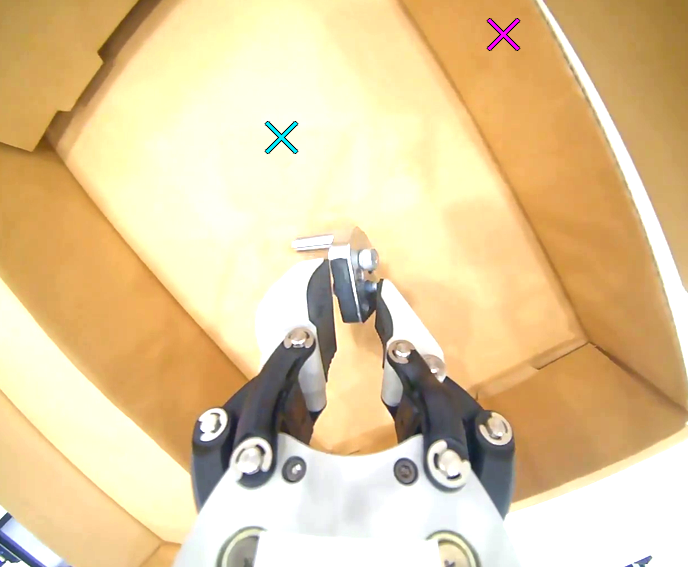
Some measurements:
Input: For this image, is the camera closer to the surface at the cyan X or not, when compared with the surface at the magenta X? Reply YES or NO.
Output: NO.
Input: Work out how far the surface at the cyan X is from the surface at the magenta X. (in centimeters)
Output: My estimate is 10.4 cm.
